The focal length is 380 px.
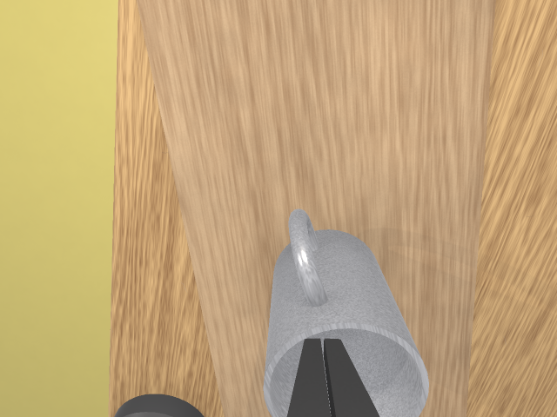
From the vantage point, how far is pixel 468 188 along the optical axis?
0.842 feet

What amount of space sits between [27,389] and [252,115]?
154.9cm

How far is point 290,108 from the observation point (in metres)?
0.242

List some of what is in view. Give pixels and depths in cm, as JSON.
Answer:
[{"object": "mug", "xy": [338, 308], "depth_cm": 17.9}]

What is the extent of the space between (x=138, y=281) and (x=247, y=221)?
0.101 m

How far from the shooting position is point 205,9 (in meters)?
0.225

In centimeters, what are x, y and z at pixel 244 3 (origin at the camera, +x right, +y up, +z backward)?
(-2.0, 12.2, -22.3)

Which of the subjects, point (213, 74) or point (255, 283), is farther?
point (255, 283)

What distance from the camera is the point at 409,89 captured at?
0.236 meters

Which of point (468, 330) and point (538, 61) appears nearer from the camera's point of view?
point (538, 61)

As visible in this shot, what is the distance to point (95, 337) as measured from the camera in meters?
1.235

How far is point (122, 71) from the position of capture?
24.0cm

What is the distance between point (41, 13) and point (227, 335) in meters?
0.998

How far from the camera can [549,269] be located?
0.908ft

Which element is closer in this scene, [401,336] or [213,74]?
[401,336]

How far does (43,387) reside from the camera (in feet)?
4.311

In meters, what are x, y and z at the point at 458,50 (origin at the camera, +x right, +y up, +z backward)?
(0.109, 0.096, -0.228)

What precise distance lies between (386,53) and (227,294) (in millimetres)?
203
